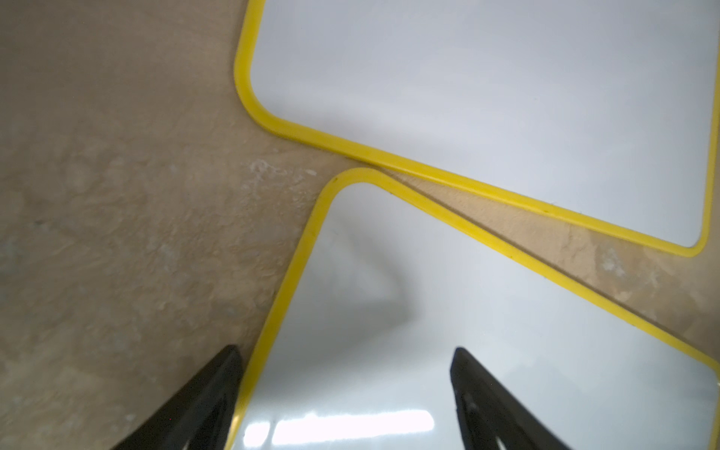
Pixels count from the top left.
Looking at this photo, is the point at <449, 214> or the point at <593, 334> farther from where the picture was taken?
the point at <593, 334>
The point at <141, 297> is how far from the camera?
about 0.078 metres
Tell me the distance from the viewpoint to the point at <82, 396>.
about 0.073 metres
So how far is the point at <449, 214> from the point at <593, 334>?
about 0.096 metres
